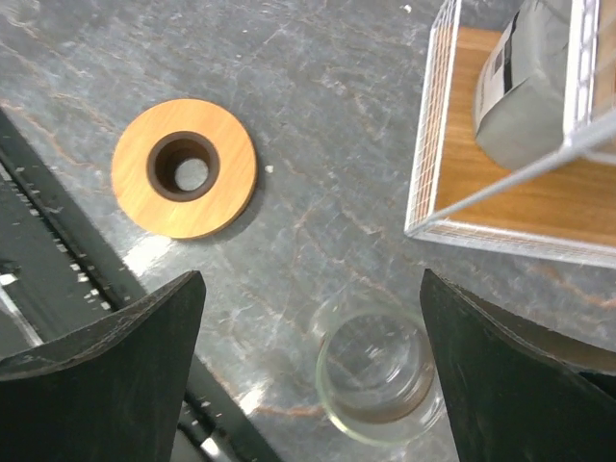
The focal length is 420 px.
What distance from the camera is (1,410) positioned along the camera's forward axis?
0.054 m

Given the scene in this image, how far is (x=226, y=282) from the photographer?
0.360 m

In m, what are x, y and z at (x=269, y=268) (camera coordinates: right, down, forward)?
(-0.034, 0.032, 0.361)

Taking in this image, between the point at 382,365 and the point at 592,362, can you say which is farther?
the point at 382,365

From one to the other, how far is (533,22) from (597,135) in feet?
0.615

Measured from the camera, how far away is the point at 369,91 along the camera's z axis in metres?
0.381

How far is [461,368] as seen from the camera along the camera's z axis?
4.24 inches

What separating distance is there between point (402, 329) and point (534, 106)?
19.8 cm

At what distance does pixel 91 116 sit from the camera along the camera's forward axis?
1.256 ft

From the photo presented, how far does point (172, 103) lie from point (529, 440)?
0.354 metres

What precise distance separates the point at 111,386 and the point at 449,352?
0.087m

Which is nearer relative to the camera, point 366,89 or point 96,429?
point 96,429

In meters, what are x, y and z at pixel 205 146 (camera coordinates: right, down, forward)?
(-0.086, -0.071, 0.350)

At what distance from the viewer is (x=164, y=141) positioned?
13.81 inches

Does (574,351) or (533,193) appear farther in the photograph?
(533,193)

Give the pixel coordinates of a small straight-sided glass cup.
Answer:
(380, 380)

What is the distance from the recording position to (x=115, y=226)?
1.209 feet

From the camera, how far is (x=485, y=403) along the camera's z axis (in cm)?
9.3
